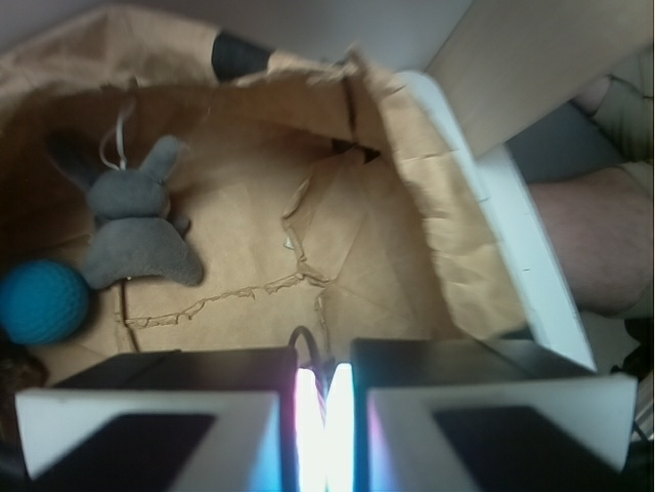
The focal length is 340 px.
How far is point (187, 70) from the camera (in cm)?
10.7
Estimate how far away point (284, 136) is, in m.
0.205
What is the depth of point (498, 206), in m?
0.234
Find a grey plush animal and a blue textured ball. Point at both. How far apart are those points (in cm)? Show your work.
Grey plush animal: pixel (137, 243), depth ≈ 15.7 cm
Blue textured ball: pixel (44, 294), depth ≈ 14.3 cm
Gap in the image plane ≈ 4.4 cm
Depth gap = 15.7 − 14.3 = 1.4 cm
Distance = √(gap in the image plane² + depth gap²) = √(4.4² + 1.4²) = 4.6 cm
